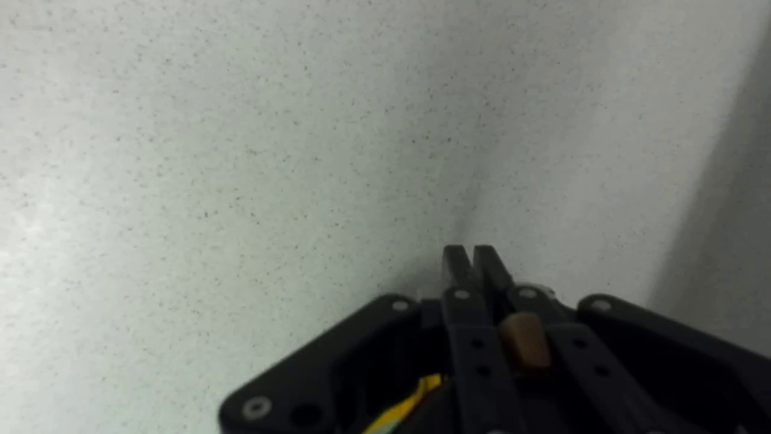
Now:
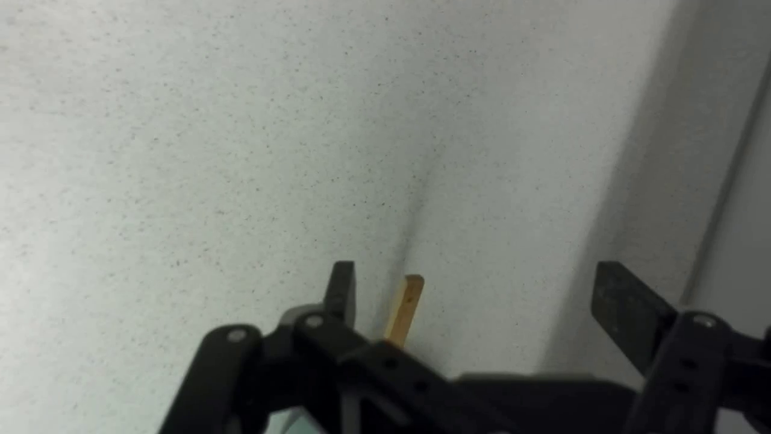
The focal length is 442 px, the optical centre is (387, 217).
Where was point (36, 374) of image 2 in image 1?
[56, 343]
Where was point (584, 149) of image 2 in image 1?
[702, 66]
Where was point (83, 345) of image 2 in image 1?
[105, 310]
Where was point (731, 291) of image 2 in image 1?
out of view
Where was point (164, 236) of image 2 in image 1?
[188, 182]
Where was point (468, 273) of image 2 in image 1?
[552, 225]
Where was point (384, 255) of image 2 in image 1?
[450, 203]
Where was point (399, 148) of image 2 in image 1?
[468, 68]
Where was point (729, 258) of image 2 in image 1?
out of view
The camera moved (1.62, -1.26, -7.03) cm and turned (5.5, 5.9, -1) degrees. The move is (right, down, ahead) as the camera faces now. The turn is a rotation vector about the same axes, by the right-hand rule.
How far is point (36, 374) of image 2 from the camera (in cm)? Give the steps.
Match in image 1: (56, 343)
Lens distortion: small
With the camera's turn undone = (56, 343) rotated by (-5.5, -5.9, 1) degrees = (-38, 397)
Disparity in x = -38 - 36 = -74 px
Pixels from centre = -38 - 387 = -425 px
Depth = (focal length × move right - pixels from centre × move ahead) / disparity = (442 × 1.62 - (-425) × (-7.03)) / (-74) = (716.04 - 2987.75) / (-74) = -2271.71 / (-74) = 30.7 cm
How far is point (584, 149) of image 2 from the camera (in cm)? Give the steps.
Match in image 1: (702, 66)
Lens distortion: small
With the camera's turn undone = (702, 66) rotated by (-5.5, -5.9, 1) degrees = (633, 124)
Disparity in x = 633 - 584 = 49 px
Pixels from centre = 633 - 387 = 246 px
Depth = (focal length × move right - pixels from centre × move ahead) / disparity = (442 × 1.62 - 246 × (-7.03)) / 49 = (716.04 - (-1729.38)) / 49 = 2445.42 / 49 = 49.9 cm
